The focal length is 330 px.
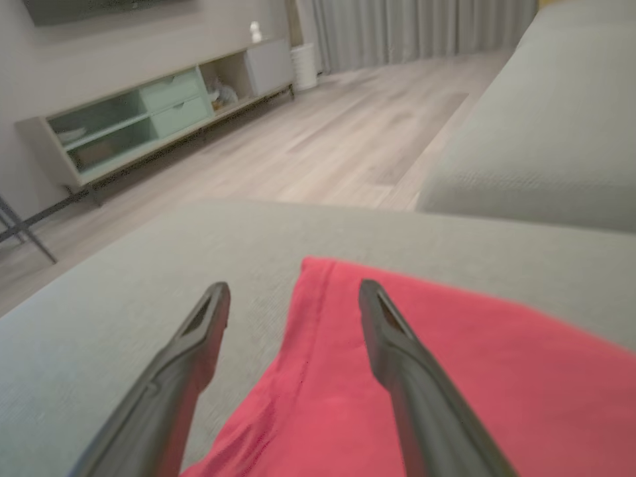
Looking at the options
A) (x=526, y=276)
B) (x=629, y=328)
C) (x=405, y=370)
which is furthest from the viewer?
(x=526, y=276)

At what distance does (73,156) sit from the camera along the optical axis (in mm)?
1717

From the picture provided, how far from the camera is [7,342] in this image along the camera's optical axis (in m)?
0.284

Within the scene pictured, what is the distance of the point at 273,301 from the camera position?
246mm

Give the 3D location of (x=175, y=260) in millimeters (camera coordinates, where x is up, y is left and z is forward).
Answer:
(-24, 155, 341)

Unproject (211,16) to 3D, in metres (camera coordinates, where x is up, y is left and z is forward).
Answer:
(1.656, 0.799, 2.469)

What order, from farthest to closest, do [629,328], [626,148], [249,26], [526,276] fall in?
[249,26], [626,148], [526,276], [629,328]

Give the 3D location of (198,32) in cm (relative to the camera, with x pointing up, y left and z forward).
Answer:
(150.1, 87.1, 239.8)

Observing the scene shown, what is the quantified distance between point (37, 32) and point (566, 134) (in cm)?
232.4

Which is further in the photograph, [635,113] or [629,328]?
[635,113]

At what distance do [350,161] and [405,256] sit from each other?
126.0 cm

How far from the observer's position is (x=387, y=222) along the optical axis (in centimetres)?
33.2

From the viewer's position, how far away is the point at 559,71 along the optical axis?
679mm

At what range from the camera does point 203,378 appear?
0.081 m

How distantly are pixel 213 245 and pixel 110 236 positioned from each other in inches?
51.00

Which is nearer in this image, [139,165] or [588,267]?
[588,267]

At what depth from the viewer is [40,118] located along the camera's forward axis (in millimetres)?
1478

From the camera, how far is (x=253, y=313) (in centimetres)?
24.0

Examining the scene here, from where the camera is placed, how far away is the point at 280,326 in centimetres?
22.2

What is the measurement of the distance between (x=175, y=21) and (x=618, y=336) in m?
2.813

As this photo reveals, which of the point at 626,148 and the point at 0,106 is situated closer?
the point at 626,148

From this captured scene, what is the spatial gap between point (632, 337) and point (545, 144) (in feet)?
1.158

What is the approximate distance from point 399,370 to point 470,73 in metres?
2.735
